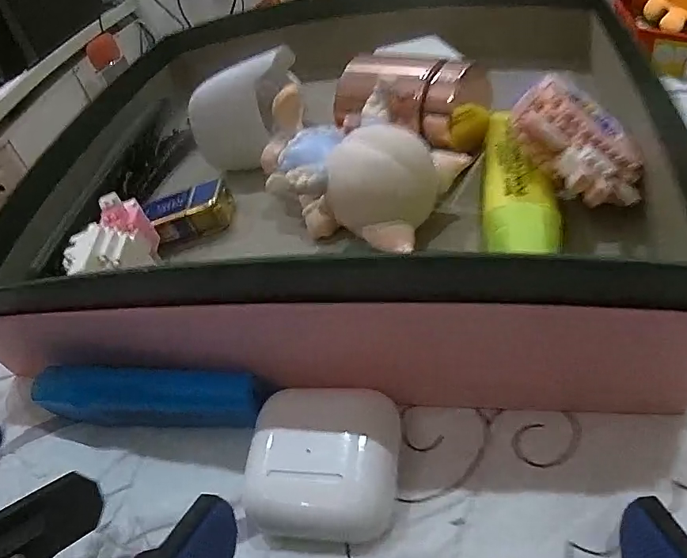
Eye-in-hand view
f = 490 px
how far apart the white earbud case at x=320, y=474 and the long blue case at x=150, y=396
6.4cm
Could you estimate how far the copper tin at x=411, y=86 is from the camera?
17.2cm
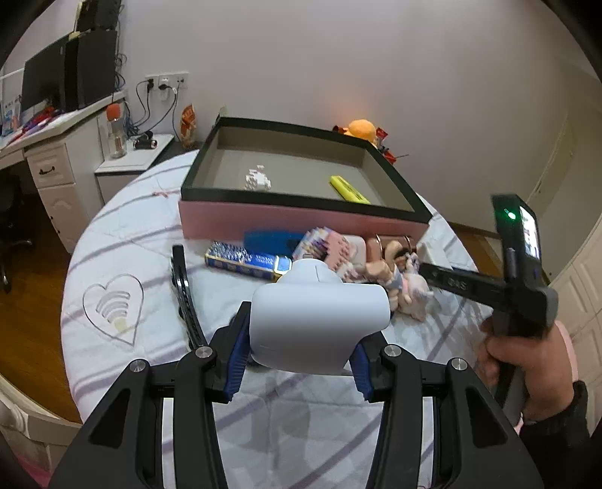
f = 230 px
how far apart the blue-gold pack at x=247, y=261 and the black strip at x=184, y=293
6.3cm
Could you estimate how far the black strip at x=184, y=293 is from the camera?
16.2cm
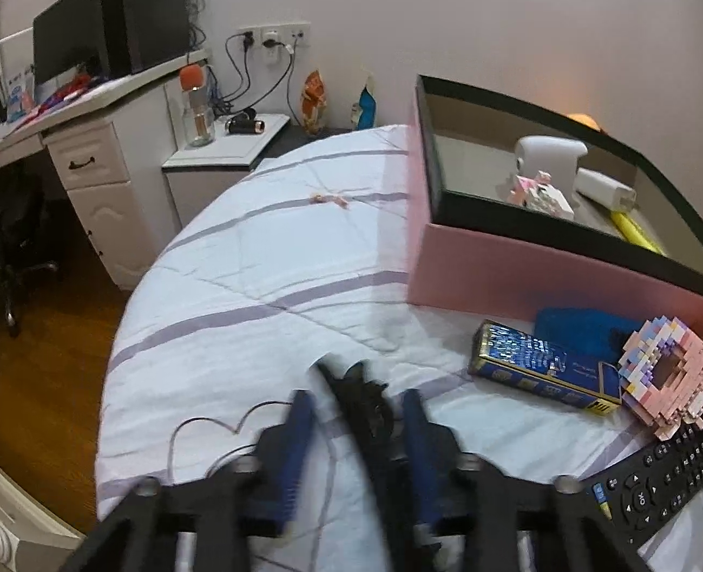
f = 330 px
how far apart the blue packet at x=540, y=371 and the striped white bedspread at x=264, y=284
12.8cm
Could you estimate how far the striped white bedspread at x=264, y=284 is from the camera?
15.3cm
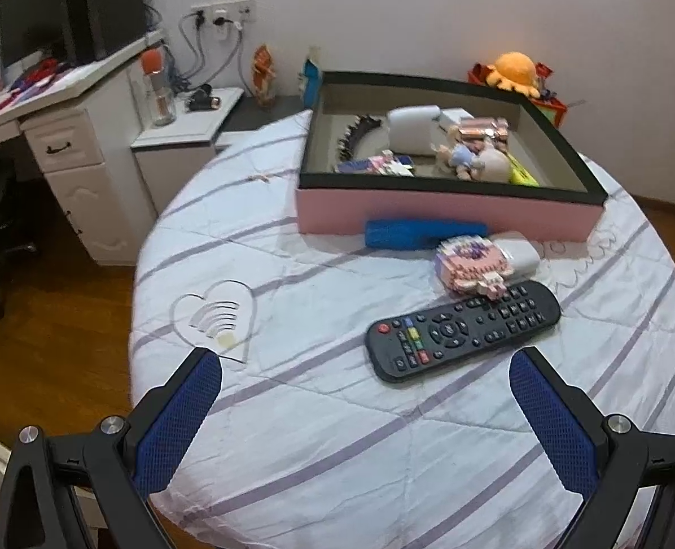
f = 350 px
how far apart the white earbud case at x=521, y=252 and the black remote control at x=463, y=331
9.5cm
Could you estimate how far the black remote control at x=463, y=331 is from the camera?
21.8cm
